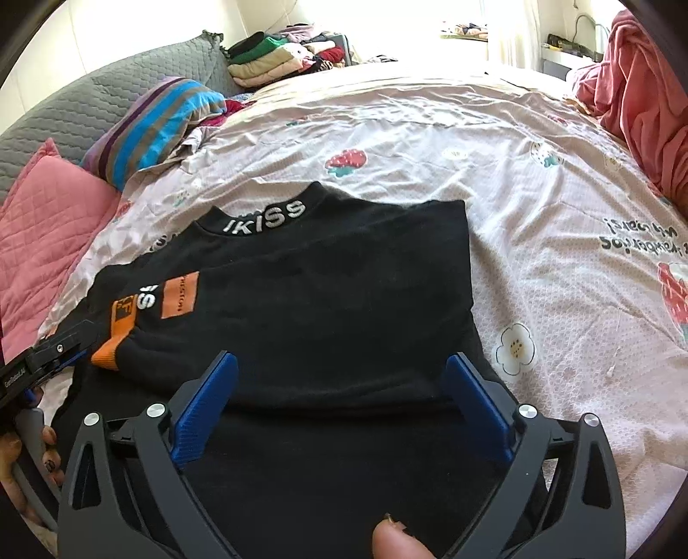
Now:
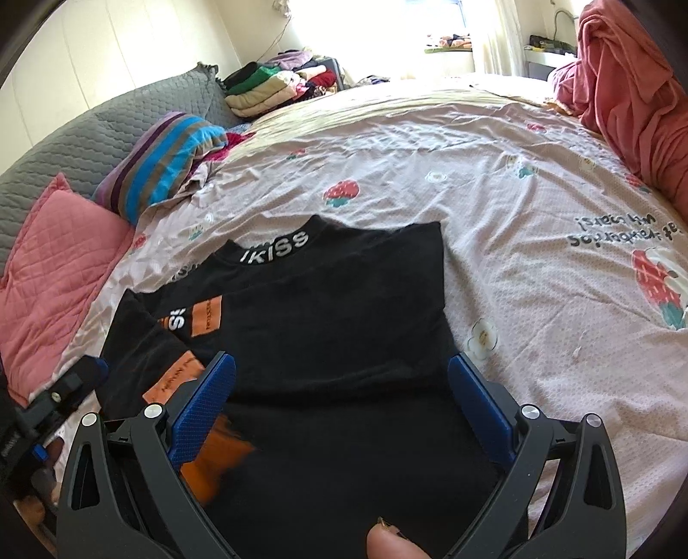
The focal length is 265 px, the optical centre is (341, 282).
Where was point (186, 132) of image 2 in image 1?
[183, 96]
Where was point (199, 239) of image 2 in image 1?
[183, 206]
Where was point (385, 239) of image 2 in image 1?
[398, 214]
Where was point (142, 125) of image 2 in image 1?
[139, 90]
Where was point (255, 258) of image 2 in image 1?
[241, 229]
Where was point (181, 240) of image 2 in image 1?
[165, 207]
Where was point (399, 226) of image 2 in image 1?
[414, 202]
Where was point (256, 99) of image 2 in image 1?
[260, 70]
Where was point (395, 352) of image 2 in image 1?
[410, 360]
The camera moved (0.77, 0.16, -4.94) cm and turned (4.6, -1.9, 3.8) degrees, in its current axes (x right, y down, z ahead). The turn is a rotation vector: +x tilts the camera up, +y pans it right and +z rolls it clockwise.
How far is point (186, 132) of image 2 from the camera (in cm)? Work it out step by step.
In image 1: (183, 96)
Lens distortion: too large to triangulate
Estimated depth ≈ 73.0 cm
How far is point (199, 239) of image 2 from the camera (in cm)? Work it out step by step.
In image 1: (183, 206)
Lens distortion: too large to triangulate
Estimated depth ≈ 42.0 cm
